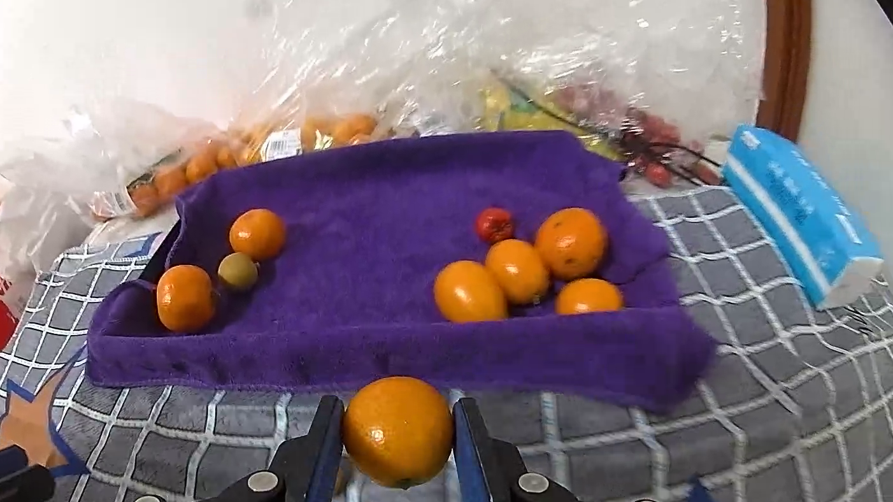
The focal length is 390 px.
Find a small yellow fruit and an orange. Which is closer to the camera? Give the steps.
Small yellow fruit: pixel (236, 270), depth ≈ 23.7 cm
Orange: pixel (399, 425), depth ≈ 10.4 cm
Depths: 10.4 < 23.7
Answer: orange
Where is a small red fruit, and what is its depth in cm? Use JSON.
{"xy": [494, 224], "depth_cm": 23.1}
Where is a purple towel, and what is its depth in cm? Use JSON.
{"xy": [342, 310], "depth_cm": 22.4}
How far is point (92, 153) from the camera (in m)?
0.265
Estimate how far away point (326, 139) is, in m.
0.344
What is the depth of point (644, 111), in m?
0.273
